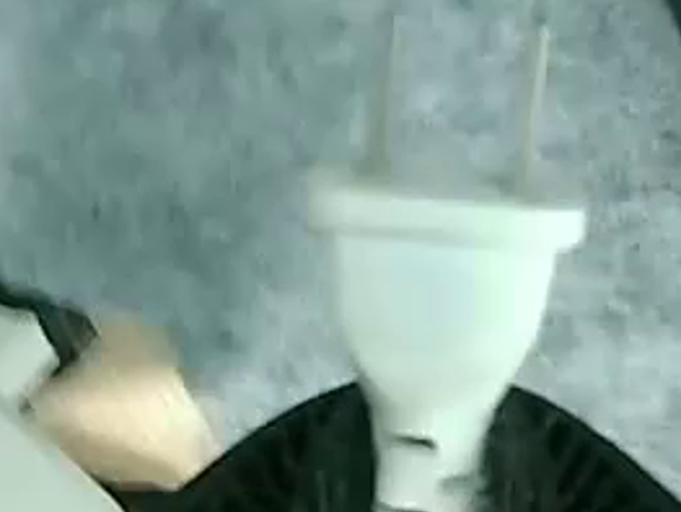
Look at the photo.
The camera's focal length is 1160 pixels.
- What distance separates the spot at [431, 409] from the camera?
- roughly 0.117 metres
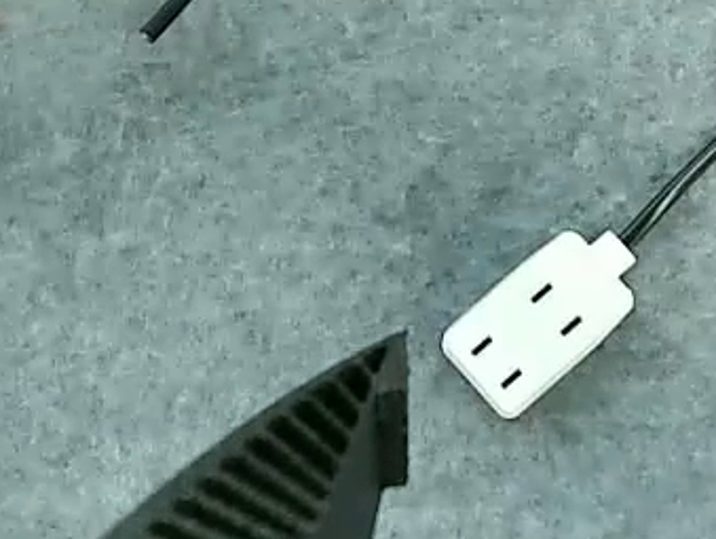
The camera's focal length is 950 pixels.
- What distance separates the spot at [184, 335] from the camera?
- roughly 0.290 metres
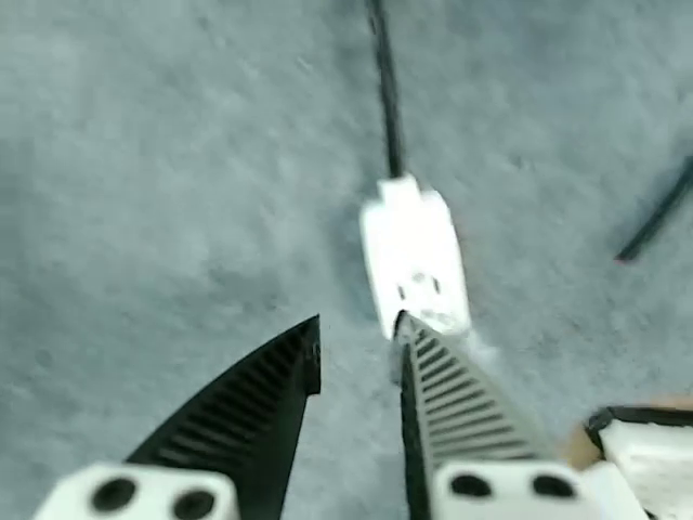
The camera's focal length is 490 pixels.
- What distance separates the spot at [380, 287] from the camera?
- roughly 0.167 metres
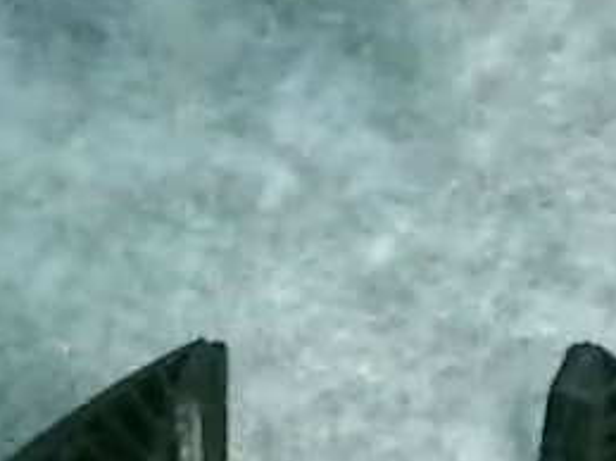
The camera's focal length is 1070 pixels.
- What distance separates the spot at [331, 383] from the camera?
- roughly 0.166 metres
